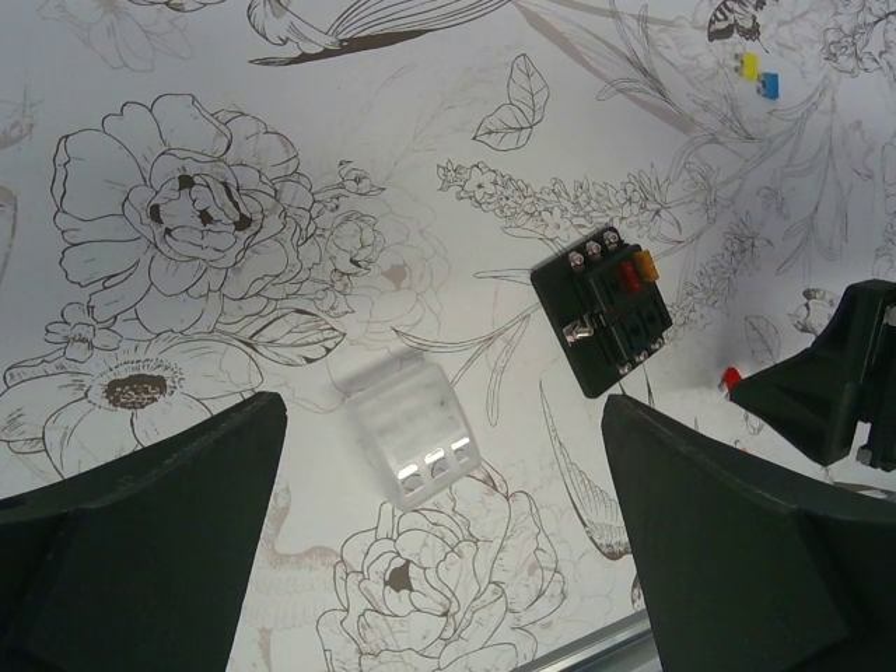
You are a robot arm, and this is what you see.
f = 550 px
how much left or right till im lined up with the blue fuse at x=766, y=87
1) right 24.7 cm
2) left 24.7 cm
1) right 24.7 cm

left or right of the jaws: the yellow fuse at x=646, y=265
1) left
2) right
2) right

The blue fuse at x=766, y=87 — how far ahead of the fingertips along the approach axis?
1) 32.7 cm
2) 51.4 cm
1) 32.7 cm

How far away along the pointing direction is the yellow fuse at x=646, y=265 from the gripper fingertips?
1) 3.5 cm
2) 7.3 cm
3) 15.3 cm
3) 15.3 cm

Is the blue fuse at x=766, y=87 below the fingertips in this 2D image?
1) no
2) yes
1) no

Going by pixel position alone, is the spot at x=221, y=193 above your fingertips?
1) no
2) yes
2) yes

